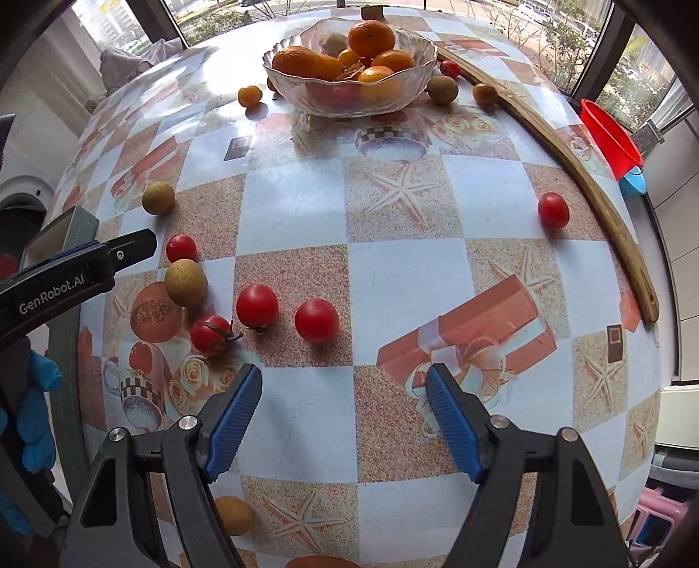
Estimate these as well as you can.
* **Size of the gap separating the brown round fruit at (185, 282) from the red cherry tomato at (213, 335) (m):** 0.014
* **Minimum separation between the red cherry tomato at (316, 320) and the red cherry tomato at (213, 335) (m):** 0.029
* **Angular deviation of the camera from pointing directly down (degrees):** 16
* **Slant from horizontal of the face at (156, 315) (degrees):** 0
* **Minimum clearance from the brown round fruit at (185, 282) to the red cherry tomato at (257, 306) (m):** 0.026
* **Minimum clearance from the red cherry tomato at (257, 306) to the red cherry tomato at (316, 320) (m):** 0.012
